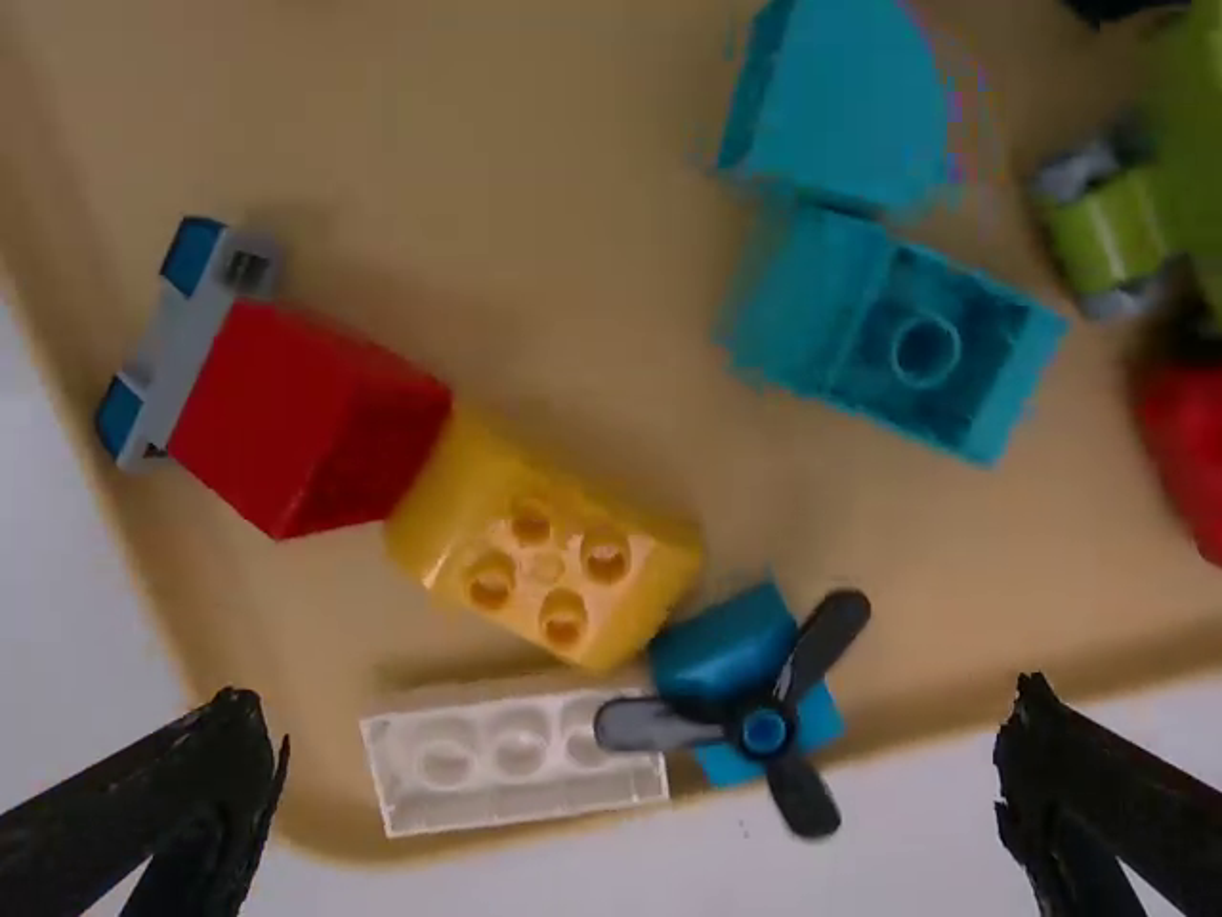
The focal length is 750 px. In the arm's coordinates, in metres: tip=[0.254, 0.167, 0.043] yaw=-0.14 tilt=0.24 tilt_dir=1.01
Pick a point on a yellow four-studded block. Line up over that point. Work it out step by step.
Yellow four-studded block: pixel (545, 554)
Where the gripper would land: (603, 575)
Gap right in the image ≈ -0.011 m
Gap up in the image ≈ 0.005 m
Image right, in the arm's axes = (cos(yaw), sin(yaw)) = (cos(-0.14), sin(-0.14)) = (0.990, -0.140)
Image up, in the arm's axes = (-sin(yaw), cos(yaw)) = (0.140, 0.990)
Move = gap right * image right + gap up * image up = -0.011 * (0.990, -0.140) + 0.005 * (0.140, 0.990) = (-0.010, 0.006) m
New position = tip + move = (0.254, 0.167) + (-0.010, 0.006) = (0.244, 0.173) m
Length of the move = sqrt((-0.010)^2 + 0.006^2) = 0.012 m
Lined up to begin with (within 0.02 m)? 0.012 < 0.02, so yes
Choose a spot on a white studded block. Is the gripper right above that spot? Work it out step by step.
White studded block: pixel (506, 763)
Where the gripper would land: (603, 575)
Gap right in the image ≈ -0.022 m
Gap up in the image ≈ -0.051 m
Image right, in the arm's axes = (cos(yaw), sin(yaw)) = (cos(-0.14), sin(-0.14)) = (0.990, -0.140)
Image up, in the arm's axes = (-sin(yaw), cos(yaw)) = (0.140, 0.990)
Move = gap right * image right + gap up * image up = -0.022 * (0.990, -0.140) + (-0.051) * (0.140, 0.990) = (-0.029, -0.047) m
New position = tip + move = (0.254, 0.167) + (-0.029, -0.047) = (0.225, 0.120) m
Length of the move = sqrt((-0.029)^2 + (-0.047)^2) = 0.055 m
Lined up (within 0.02 m)? 0.055 >= 0.02, so no
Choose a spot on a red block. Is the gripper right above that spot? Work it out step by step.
Red block: pixel (308, 423)
Where the gripper would land: (603, 575)
Gap right in the image ≈ -0.050 m
Gap up in the image ≈ 0.033 m
Image right, in the arm's axes = (cos(yaw), sin(yaw)) = (cos(-0.14), sin(-0.14)) = (0.990, -0.140)
Image up, in the arm's axes = (-sin(yaw), cos(yaw)) = (0.140, 0.990)
Move = gap right * image right + gap up * image up = -0.050 * (0.990, -0.140) + 0.033 * (0.140, 0.990) = (-0.045, 0.040) m
New position = tip + move = (0.254, 0.167) + (-0.045, 0.040) = (0.209, 0.207) m
Length of the move = sqrt((-0.045)^2 + 0.040^2) = 0.060 m
Lined up (within 0.02 m)? 0.060 >= 0.02, so no
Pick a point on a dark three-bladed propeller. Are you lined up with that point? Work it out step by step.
Dark three-bladed propeller: pixel (762, 726)
Where the gripper would land: (603, 575)
Gap right in the image ≈ 0.032 m
Gap up in the image ≈ -0.033 m
Image right, in the arm's axes = (cos(yaw), sin(yaw)) = (cos(-0.14), sin(-0.14)) = (0.990, -0.140)
Image up, in the arm's axes = (-sin(yaw), cos(yaw)) = (0.140, 0.990)
Move = gap right * image right + gap up * image up = 0.032 * (0.990, -0.140) + (-0.033) * (0.140, 0.990) = (0.027, -0.037) m
New position = tip + move = (0.254, 0.167) + (0.027, -0.037) = (0.281, 0.130) m
Length of the move = sqrt(0.027^2 + (-0.037)^2) = 0.046 m
Lined up (within 0.02 m)? 0.046 >= 0.02, so no
